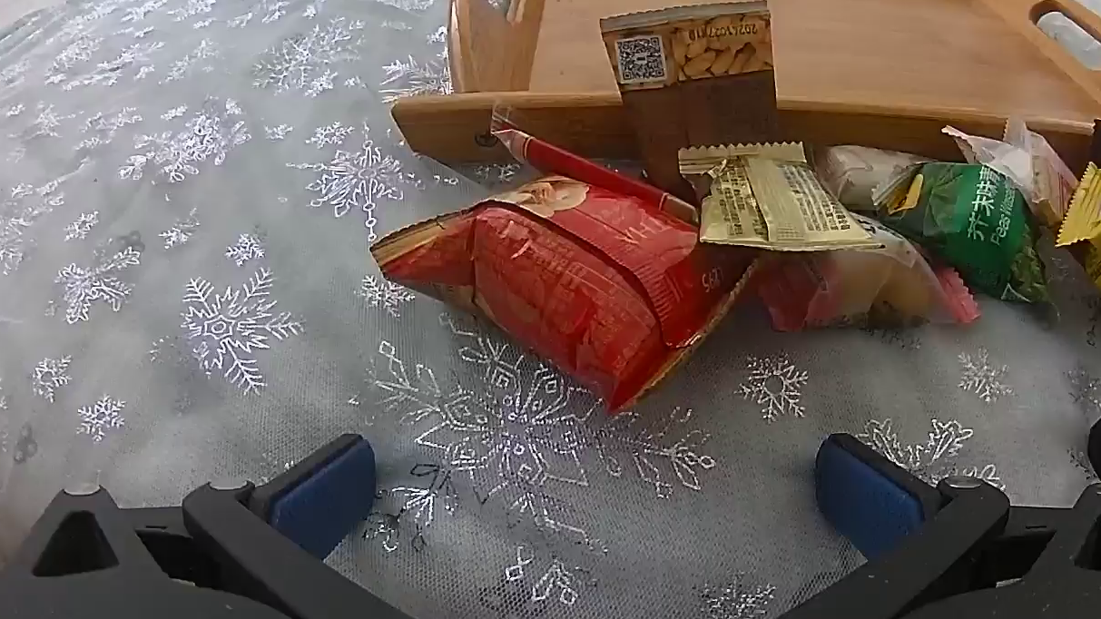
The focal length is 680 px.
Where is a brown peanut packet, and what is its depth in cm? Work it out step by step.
Pixel: (692, 70)
Opposite edges: (628, 111), (774, 90)
Size in pixels = sqrt((774 - 628)^2 + (111 - 90)^2) = 148 px
True size: about 4.7 cm
Distance = focal length * true size / size in pixels = 680 * 4.7 / 148 = 21.6 cm
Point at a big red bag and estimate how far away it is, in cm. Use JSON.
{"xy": [595, 279], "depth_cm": 14.2}
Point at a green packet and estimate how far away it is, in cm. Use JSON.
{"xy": [958, 209], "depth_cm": 17.9}
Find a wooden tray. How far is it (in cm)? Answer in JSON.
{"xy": [893, 45], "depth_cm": 31.1}
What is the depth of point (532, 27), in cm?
30.3
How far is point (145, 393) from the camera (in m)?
0.155
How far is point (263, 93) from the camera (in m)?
0.278
